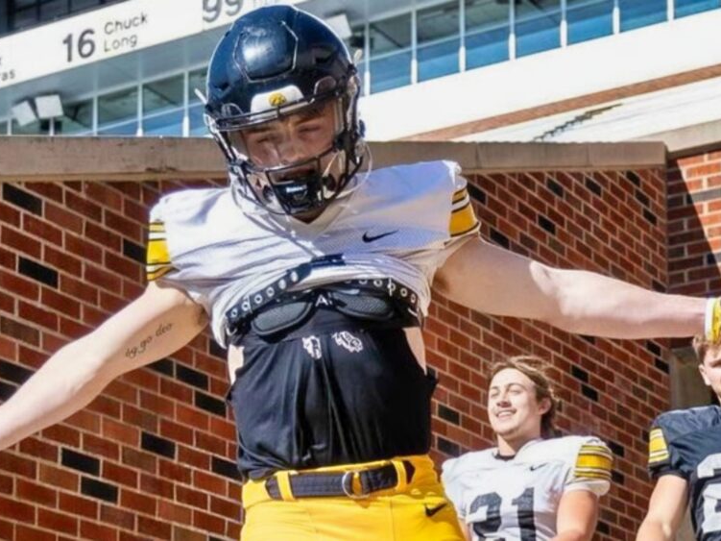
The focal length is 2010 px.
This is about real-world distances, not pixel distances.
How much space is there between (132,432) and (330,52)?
12.0 feet

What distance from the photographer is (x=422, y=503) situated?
4088 mm

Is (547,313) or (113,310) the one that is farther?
(113,310)

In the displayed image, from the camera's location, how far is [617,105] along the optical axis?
1454cm

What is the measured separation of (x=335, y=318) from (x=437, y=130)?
14565mm

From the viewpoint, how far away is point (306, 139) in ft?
13.6

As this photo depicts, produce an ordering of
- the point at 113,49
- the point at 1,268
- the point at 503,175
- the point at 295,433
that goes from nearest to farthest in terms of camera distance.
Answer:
the point at 295,433, the point at 1,268, the point at 503,175, the point at 113,49

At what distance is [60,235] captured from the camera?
7.61 metres

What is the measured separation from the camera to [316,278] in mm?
4163

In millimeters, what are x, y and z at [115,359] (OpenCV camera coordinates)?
(-520, 190, 4260)

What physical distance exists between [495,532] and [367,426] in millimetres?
2771

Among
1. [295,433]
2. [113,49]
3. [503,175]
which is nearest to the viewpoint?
[295,433]

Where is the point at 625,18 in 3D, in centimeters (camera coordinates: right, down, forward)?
(318, -302, 2411)

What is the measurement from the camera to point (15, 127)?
37620mm

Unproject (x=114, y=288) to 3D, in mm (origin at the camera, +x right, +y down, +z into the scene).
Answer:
(-952, 71, 7768)

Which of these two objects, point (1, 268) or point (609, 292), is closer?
point (609, 292)

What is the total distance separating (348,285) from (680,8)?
20.0m

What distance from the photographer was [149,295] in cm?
437

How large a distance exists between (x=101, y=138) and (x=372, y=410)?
4.03 meters

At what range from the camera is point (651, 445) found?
23.7 feet

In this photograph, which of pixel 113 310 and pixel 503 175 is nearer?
pixel 113 310

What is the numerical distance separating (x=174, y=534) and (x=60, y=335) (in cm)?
91

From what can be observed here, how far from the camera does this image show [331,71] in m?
4.18
